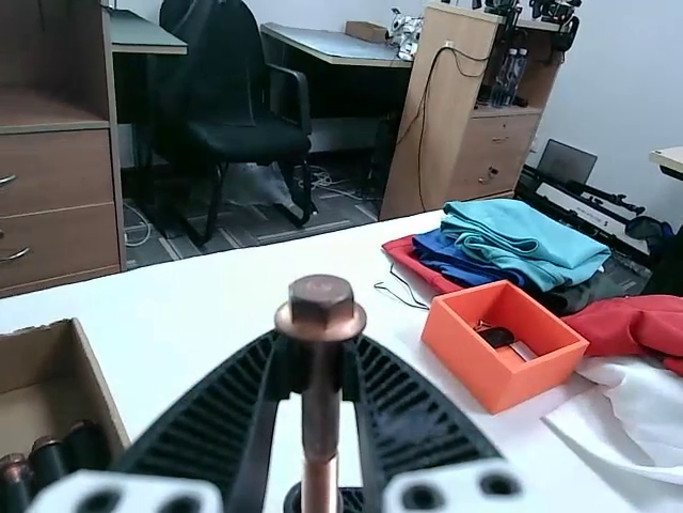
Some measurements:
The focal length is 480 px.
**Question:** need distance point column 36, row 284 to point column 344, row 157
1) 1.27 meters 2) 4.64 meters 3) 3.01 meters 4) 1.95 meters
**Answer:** 4

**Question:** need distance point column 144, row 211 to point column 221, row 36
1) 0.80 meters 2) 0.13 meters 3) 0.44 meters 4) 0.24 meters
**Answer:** 1

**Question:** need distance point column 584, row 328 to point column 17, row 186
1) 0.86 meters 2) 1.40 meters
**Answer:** 2

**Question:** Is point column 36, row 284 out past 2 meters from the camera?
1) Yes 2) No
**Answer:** 2

